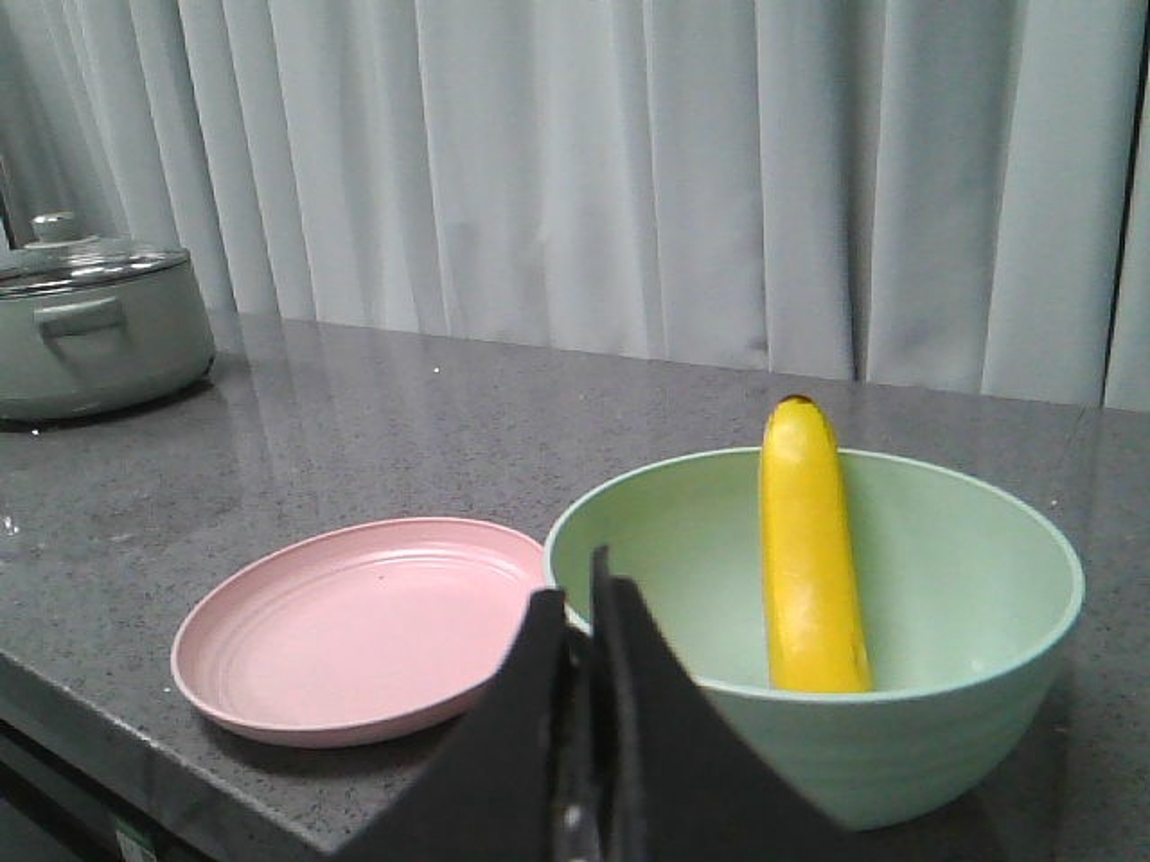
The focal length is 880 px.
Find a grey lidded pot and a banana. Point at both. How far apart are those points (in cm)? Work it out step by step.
Grey lidded pot: at (90, 331), depth ≈ 87.7 cm
Banana: at (809, 559), depth ≈ 38.4 cm
Gap in the image plane ≈ 59.2 cm
Depth gap = 87.7 − 38.4 = 49.3 cm
Straight-line distance = √(gap in the image plane² + depth gap²) = √(59.2² + 49.3²) = 77.0 cm
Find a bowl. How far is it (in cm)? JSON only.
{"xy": [935, 721], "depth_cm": 26.9}
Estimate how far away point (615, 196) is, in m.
0.921
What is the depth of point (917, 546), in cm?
40.9
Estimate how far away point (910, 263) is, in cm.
77.3
